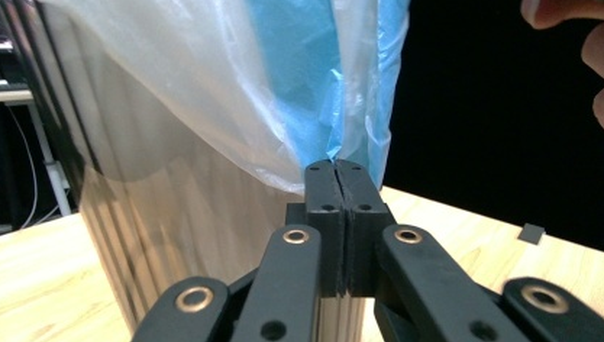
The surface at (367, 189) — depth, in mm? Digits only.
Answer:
90
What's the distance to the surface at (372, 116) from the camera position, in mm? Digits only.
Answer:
122
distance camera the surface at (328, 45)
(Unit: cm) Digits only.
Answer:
10.9
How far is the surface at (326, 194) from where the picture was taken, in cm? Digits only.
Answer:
8.6
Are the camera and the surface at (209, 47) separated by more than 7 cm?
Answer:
Yes.
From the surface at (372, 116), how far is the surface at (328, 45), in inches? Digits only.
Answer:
1.3
